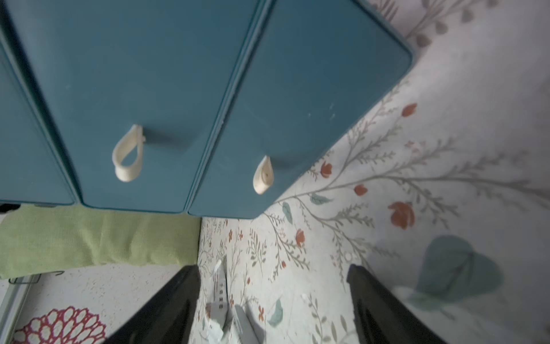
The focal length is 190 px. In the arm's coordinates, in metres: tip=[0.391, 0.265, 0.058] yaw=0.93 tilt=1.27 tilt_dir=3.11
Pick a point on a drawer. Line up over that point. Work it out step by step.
Drawer: pixel (129, 62)
Going straight down, the gripper lands at: (339, 276)
Error right in the image ≈ 0.023 m, ignoring height (the point only appears left of the landing spot because of the viewpoint)
Error up in the image ≈ 0.071 m
Image right, in the arm's axes = (cos(yaw), sin(yaw)) = (cos(0.93), sin(0.93)) = (0.598, 0.802)
Image up, in the arm's axes = (-sin(yaw), cos(yaw)) = (-0.802, 0.598)
Move = error right × image right + error up × image up = 0.023 × (0.598, 0.802) + 0.071 × (-0.802, 0.598) = (-0.043, 0.061) m
Target = tip + move = (0.391, 0.265) + (-0.043, 0.061) = (0.348, 0.326) m
Distance to move = √((-0.043)² + 0.061²) = 0.075 m
Lined up already (within 0.02 m)? 0.075 ≥ 0.02, so no
